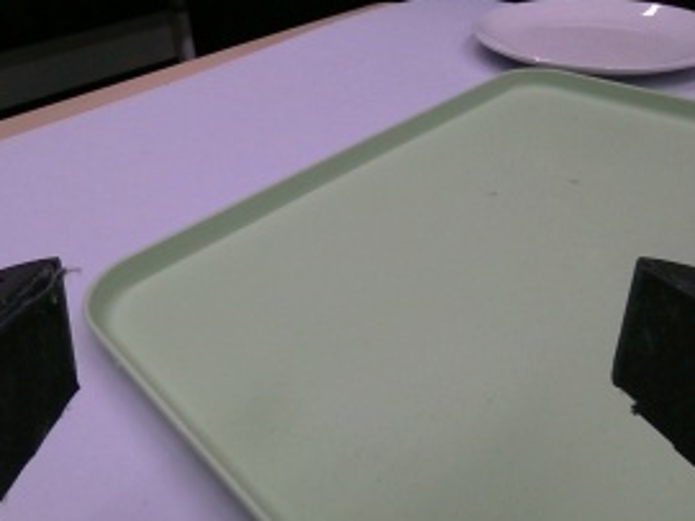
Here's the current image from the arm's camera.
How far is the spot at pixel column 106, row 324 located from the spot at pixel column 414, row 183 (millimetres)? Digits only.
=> 188
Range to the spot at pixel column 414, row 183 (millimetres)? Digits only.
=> 331
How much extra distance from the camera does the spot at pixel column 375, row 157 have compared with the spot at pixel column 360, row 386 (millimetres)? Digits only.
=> 143
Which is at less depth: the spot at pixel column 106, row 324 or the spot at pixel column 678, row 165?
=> spot at pixel column 106, row 324
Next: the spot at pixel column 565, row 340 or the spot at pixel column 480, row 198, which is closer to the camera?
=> spot at pixel column 565, row 340
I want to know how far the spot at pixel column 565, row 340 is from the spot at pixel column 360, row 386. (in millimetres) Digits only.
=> 87
